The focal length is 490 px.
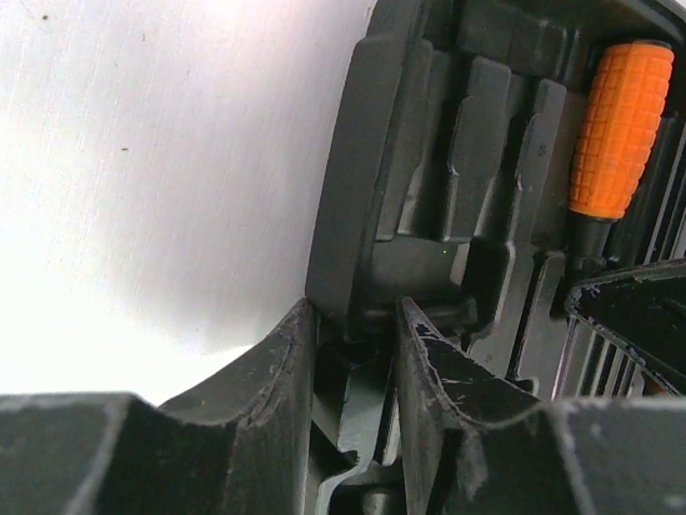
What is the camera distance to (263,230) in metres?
0.137

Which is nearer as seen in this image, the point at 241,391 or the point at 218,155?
the point at 241,391

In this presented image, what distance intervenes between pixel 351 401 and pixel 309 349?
26 millimetres

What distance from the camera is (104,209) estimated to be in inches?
4.52

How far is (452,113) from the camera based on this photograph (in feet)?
0.433

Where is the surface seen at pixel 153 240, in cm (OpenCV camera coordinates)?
(-4.7, -0.4, 12.3)

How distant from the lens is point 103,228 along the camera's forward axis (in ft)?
0.380

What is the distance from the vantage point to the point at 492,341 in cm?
16.2

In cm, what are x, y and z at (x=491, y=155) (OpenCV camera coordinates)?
(4.3, -3.0, 14.0)

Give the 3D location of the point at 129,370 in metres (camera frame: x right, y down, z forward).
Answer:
(-0.056, 0.030, 0.129)

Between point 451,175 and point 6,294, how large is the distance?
0.368 ft

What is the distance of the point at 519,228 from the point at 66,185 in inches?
4.97

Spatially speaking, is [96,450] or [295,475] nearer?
[96,450]

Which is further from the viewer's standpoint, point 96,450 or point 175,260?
point 175,260

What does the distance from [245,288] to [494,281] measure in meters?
0.078

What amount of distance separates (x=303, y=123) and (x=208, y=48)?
0.031m

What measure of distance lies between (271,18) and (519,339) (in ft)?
0.429

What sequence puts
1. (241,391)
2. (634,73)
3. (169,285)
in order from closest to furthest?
(241,391)
(169,285)
(634,73)

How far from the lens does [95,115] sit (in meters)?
0.108

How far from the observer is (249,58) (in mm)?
121

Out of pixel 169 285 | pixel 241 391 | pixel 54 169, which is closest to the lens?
pixel 241 391

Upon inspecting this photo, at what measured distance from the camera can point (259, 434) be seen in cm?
6.2

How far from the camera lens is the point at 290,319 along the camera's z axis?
12.6cm
